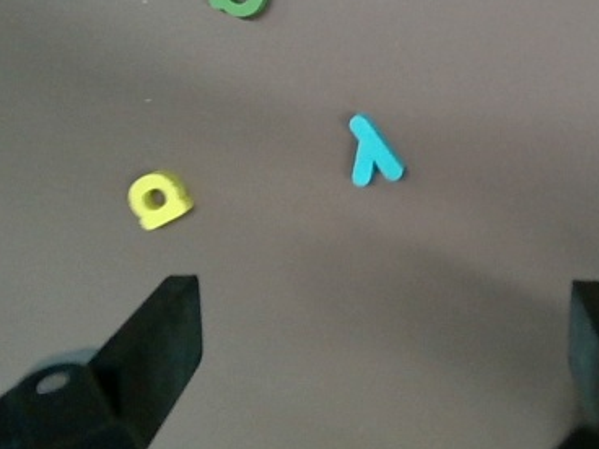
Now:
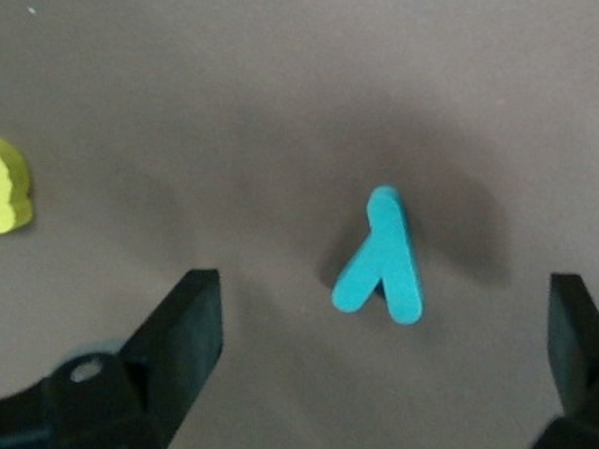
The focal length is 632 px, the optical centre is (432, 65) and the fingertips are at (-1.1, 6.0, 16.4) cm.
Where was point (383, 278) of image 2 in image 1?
[375, 160]
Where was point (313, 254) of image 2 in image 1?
[336, 164]
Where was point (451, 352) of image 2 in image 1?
[432, 187]
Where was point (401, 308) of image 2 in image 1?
[390, 172]
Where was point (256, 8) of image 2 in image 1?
[252, 51]
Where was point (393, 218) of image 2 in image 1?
[365, 127]
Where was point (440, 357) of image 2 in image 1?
[431, 196]
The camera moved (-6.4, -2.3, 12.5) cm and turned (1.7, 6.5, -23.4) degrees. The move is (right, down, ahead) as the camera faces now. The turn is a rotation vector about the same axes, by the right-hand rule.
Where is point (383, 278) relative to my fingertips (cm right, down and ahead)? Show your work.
Match in image 1: (375, 160)
Lens distortion: small
With the camera's turn undone = (375, 160) rotated by (-1.7, -6.5, 23.4) degrees = (265, 135)
Shift in y = 135 - 278 = -143 px
Pixels from centre = 135 - 65 = 70 px
Depth = (focal length * move down - pixels from centre * move ahead) / shift = (632 * (-2.3) - 70 * 12.5) / (-143) = (-1453.6 - 875) / (-143) = -2328.6 / (-143) = 16.3 cm
Right of the camera = (x - centre x) * depth / focal length = (383 - 432) * 16.3 / 632 = -1.3 cm
Down from the camera = (y - centre y) * depth / focal length = (278 - 65) * 16.3 / 632 = 5.5 cm
Offset = (right, down, depth) - fingertips = (-1.3, 5.5, 16.3) - (-1.1, 6.0, 16.4) = (-0.2, -0.5, -0.1) cm
Between the fingers? yes
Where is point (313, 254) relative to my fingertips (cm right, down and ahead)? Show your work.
Match in image 1: (336, 164)
Lens distortion: small
With the camera's turn undone = (336, 164) rotated by (-1.7, -6.5, 23.4) degrees = (226, 123)
Shift in y = 123 - 254 = -131 px
Pixels from centre = 123 - 65 = 58 px
Depth = (focal length * move down - pixels from centre * move ahead) / shift = (632 * (-2.3) - 58 * 12.5) / (-131) = (-1453.6 - 725) / (-131) = -2178.6 / (-131) = 16.6 cm
Right of the camera = (x - centre x) * depth / focal length = (313 - 432) * 16.6 / 632 = -3.1 cm
Down from the camera = (y - centre y) * depth / focal length = (254 - 65) * 16.6 / 632 = 5.0 cm
Offset = (right, down, depth) - fingertips = (-3.1, 5.0, 16.6) - (-1.1, 6.0, 16.4) = (-2.0, -1.0, 0.2) cm
Between the fingers? maybe
